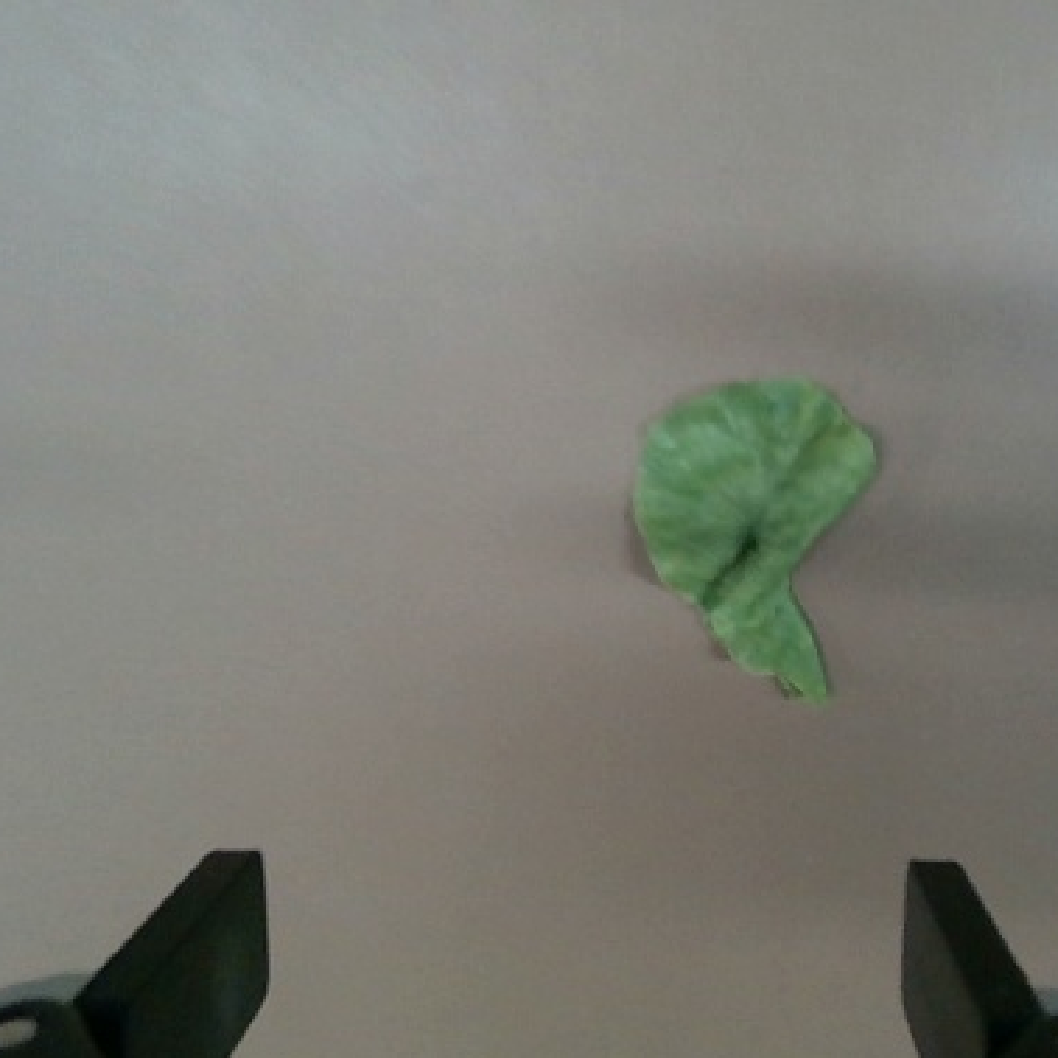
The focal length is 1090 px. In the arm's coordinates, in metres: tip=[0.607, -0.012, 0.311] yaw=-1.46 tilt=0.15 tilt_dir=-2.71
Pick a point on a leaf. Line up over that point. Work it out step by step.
Leaf: pixel (754, 466)
Spot straight below the gripper: (596, 483)
Offset right in the image ≈ 0.068 m
Offset up in the image ≈ 0.007 m
Image right, in the arm's axes = (cos(yaw), sin(yaw)) = (cos(-1.46), sin(-1.46)) = (0.111, -0.994)
Image up, in the arm's axes = (-sin(yaw), cos(yaw)) = (0.994, 0.111)
Move = offset right * image right + offset up * image up = 0.068 * (0.111, -0.994) + 0.007 * (0.994, 0.111) = (0.015, -0.067) m
Target = tip + move = (0.607, -0.012) + (0.015, -0.067) = (0.622, -0.079) m
Length of the move = sqrt(0.015^2 + (-0.067)^2) = 0.069 m
Lined up before moving (within 0.02 m)? 0.069 >= 0.02, so no
